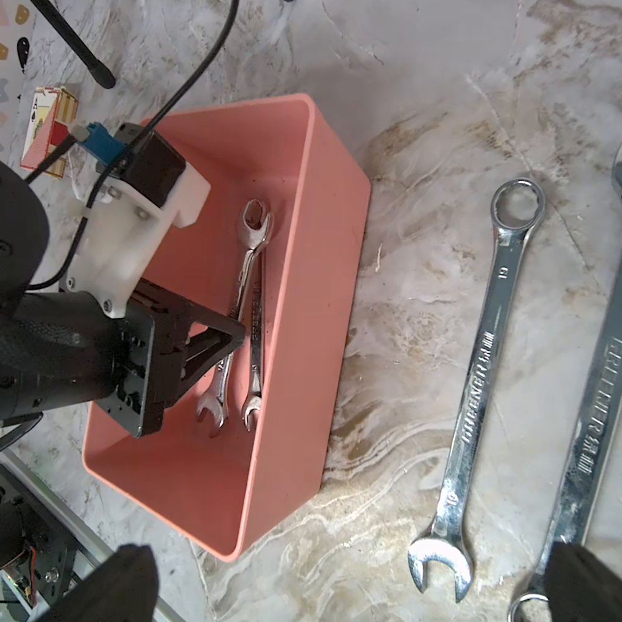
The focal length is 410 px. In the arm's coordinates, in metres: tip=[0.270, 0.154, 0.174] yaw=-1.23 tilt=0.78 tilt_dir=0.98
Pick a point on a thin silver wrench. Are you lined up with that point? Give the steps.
Thin silver wrench: at (257, 218)
Going straight down, the gripper lands at: (501, 462)
Error right in the picture ~ -0.177 m
Error up in the picture ~ 0.162 m
Picture right, in the arm's axes = (cos(yaw), sin(yaw)) = (cos(-1.23), sin(-1.23)) = (0.334, -0.942)
Picture up, in the arm's axes = (-sin(yaw), cos(yaw)) = (0.942, 0.334)
Move = error right * picture right + error up * picture up = -0.177 * (0.334, -0.942) + 0.162 * (0.942, 0.334) = (0.093, 0.221) m
Goal = tip + move = (0.270, 0.154) + (0.093, 0.221) = (0.363, 0.375) m
Length of the move = sqrt(0.093**2 + 0.221**2) = 0.240 m
Lined up (within 0.02 m)? 0.240 >= 0.02, so no
